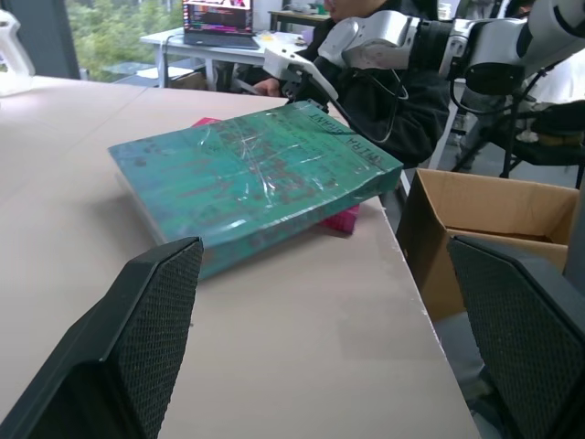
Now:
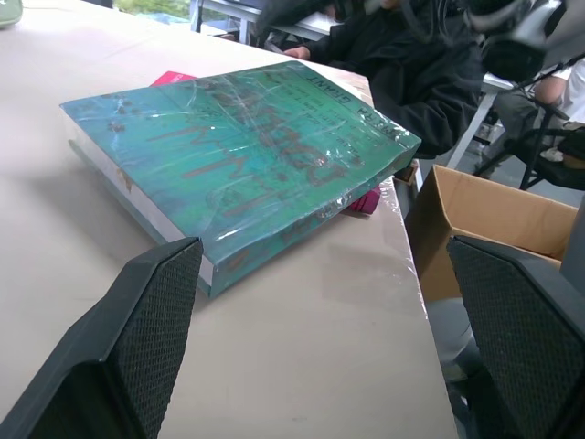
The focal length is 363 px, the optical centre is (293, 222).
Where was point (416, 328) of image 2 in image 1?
[437, 374]
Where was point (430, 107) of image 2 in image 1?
[404, 119]
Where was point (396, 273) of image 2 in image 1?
[407, 318]
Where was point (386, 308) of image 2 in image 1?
[405, 359]
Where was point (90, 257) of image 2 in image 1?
hidden
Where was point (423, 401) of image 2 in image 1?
out of view
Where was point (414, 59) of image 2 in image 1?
[380, 75]
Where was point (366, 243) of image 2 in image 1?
[374, 292]
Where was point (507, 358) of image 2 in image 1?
on the gripper
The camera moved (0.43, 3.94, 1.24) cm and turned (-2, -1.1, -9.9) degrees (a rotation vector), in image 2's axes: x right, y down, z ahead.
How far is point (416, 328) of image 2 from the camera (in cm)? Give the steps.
Match in image 1: (437, 374)
Lens distortion: small
With the camera's turn undone = (437, 374) rotated by (2, 1.1, 9.9) degrees = (416, 383)
Parallax in y = 383 - 328 = 55 px
Pixels from centre = 383 - 222 = 161 px
Depth = (focal length * move down - pixels from centre * move ahead) / parallax = (363 * 3.94 - 161 * 1.24) / 55 = (1430.22 - 199.64) / 55 = 1230.58 / 55 = 22.4 cm
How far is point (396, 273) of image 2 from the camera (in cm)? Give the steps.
Match in image 1: (407, 318)
Lens distortion: small
With the camera's turn undone = (407, 318) rotated by (2, 1.1, 9.9) degrees = (396, 324)
Parallax in y = 324 - 273 = 51 px
Pixels from centre = 324 - 222 = 102 px
Depth = (focal length * move down - pixels from centre * move ahead) / parallax = (363 * 3.94 - 102 * 1.24) / 51 = (1430.22 - 126.48) / 51 = 1303.74 / 51 = 25.6 cm
